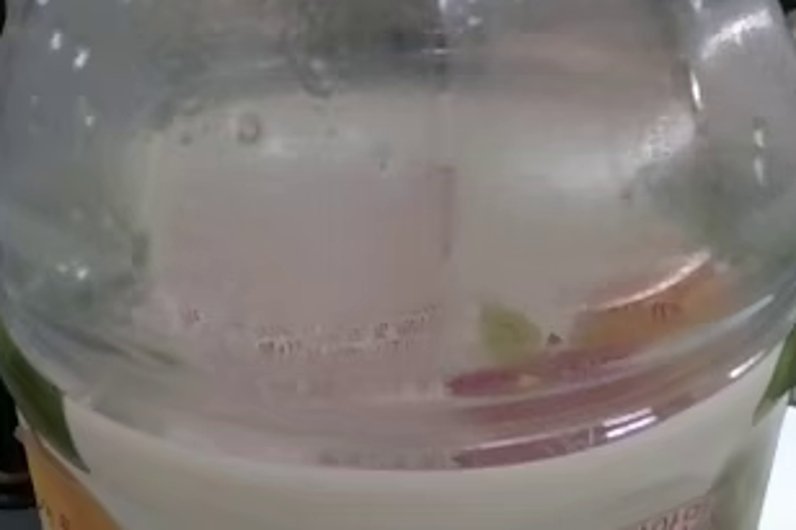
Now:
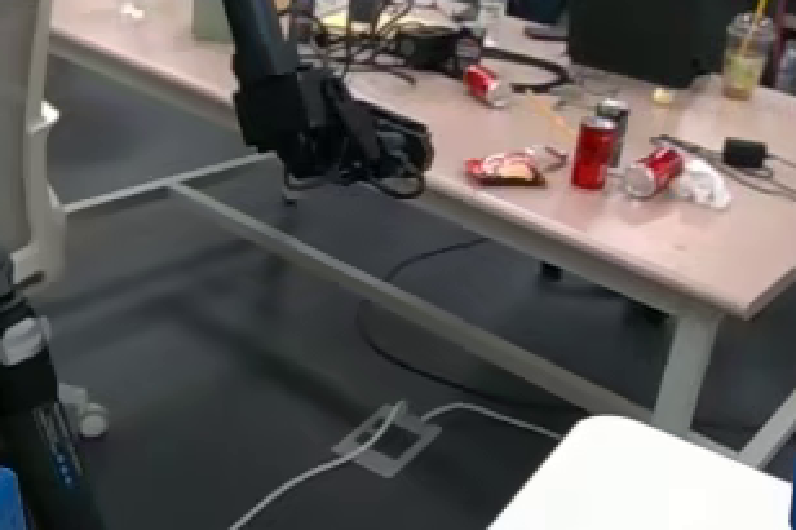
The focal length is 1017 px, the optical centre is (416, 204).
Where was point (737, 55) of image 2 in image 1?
out of view
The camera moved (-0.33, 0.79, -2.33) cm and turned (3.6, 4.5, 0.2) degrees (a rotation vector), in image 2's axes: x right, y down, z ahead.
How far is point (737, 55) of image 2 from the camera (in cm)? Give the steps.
Match in image 1: out of view, so can't triangulate
Depth by eye: about 209.3 cm
